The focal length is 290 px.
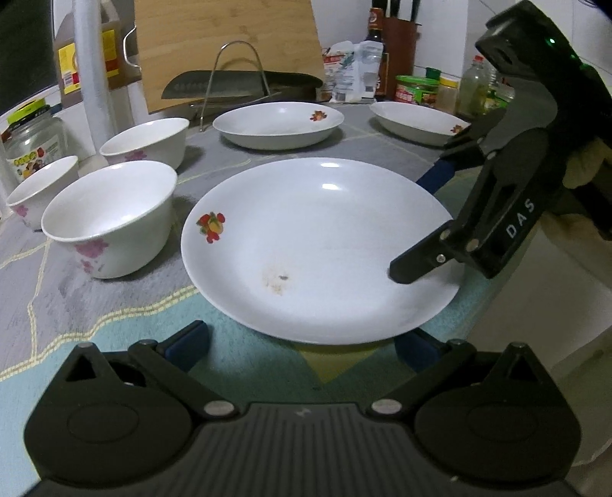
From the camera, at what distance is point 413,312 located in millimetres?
137

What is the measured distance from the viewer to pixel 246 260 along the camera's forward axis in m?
0.187

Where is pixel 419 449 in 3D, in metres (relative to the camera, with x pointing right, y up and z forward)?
(0.023, -0.038, 0.043)

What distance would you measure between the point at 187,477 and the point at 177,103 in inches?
18.80

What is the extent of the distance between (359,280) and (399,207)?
0.259 feet

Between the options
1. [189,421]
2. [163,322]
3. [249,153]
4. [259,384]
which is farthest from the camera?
[249,153]

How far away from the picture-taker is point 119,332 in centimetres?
14.3

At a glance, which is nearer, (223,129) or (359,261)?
(359,261)

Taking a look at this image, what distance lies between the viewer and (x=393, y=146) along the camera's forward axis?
36.2 centimetres

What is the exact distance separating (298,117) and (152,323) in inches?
14.95

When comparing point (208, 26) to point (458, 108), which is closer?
point (208, 26)

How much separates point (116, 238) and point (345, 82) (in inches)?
22.27

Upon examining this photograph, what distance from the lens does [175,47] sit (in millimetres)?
334

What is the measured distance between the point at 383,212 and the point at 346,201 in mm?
33

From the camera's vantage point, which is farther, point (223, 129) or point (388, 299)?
point (223, 129)

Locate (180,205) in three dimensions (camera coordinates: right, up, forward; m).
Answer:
(-0.114, 0.047, 0.246)

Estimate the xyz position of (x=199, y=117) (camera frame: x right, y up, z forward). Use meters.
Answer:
(-0.201, 0.267, 0.478)

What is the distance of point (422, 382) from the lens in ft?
0.225

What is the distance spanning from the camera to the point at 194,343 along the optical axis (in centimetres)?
11.8

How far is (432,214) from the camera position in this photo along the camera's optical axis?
19.3 centimetres

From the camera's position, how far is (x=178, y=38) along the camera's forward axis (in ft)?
1.083

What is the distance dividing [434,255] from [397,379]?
6.9 centimetres

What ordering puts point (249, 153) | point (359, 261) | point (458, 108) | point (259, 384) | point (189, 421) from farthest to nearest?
point (458, 108) → point (249, 153) → point (359, 261) → point (259, 384) → point (189, 421)
